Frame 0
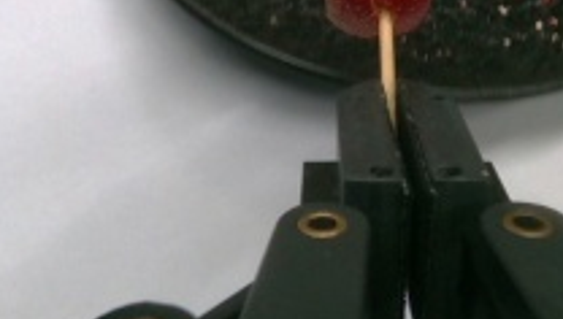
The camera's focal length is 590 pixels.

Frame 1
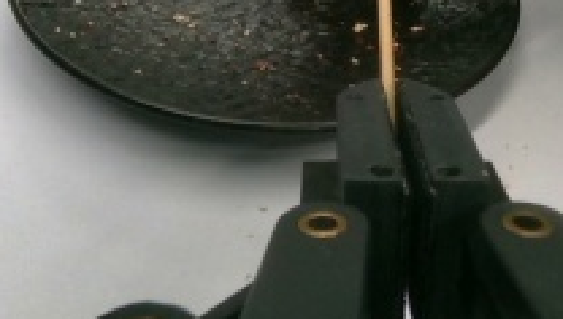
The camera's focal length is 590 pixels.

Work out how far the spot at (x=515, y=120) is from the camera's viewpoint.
221 mm.
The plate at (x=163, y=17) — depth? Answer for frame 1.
229 mm.
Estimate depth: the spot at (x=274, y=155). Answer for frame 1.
201 mm.
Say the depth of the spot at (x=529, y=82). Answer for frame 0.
158 mm.
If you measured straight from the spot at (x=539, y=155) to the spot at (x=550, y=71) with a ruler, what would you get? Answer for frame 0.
26 mm.
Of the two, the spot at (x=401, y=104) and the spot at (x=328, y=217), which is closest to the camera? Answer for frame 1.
The spot at (x=328, y=217).
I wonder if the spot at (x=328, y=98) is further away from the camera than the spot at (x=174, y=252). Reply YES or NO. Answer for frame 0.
YES.
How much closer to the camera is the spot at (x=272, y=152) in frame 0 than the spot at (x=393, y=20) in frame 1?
72 mm.
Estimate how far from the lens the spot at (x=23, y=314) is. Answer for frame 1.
162 mm.
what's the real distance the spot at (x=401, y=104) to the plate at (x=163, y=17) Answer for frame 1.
153 mm.
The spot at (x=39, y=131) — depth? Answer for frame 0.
170 mm.
